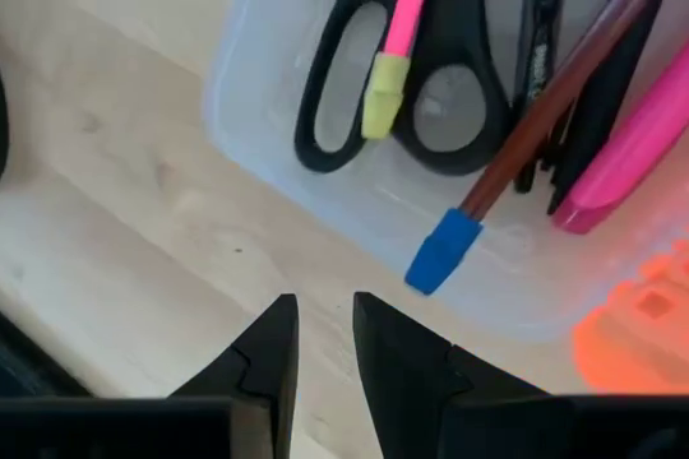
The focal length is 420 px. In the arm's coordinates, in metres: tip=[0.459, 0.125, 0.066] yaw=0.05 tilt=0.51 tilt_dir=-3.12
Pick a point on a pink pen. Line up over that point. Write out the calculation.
Pink pen: at (651, 131)
Where the gripper would land: (396, 230)
Error right in the image ≈ 0.069 m
Error up in the image ≈ 0.044 m
Image right, in the arm's axes = (cos(yaw), sin(yaw)) = (cos(0.05), sin(0.05)) = (0.999, 0.050)
Image up, in the arm's axes = (-sin(yaw), cos(yaw)) = (-0.050, 0.999)
Move = error right × image right + error up × image up = 0.069 × (0.999, 0.050) + 0.044 × (-0.050, 0.999) = (0.067, 0.047) m
Target = tip + move = (0.459, 0.125) + (0.067, 0.047) = (0.526, 0.172) m
Length of the move = √(0.067² + 0.047²) = 0.082 m
Lined up already (within 0.02 m)? 0.082 ≥ 0.02, so no
